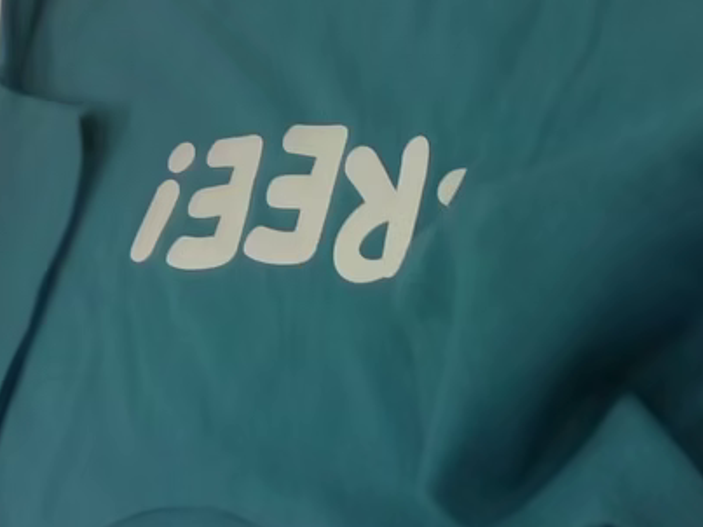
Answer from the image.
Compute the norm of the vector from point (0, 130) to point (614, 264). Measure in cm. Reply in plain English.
My estimate is 34.1 centimeters.
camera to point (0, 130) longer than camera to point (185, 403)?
yes
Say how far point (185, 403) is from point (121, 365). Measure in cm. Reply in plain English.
Somewhere around 4.3 centimeters.
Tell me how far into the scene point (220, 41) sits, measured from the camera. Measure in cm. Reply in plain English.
Maybe 43.9 centimeters.
